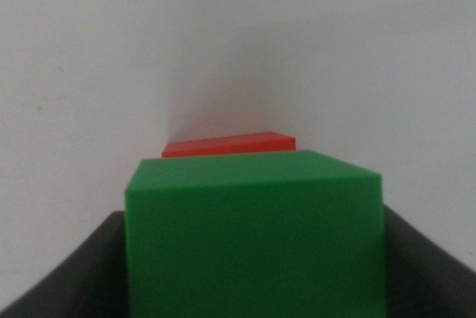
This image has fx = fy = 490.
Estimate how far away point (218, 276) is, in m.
0.096
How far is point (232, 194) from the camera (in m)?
0.098
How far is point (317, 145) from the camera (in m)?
0.225
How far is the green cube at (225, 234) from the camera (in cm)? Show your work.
Real span ~ 5.2 cm
Edge pixels: (127, 234), (383, 234)
Span in the image = 383 - 127 = 256 px
Depth = focal length * real span / span in the image = 490 * 5.2 / 256 = 10.0 cm
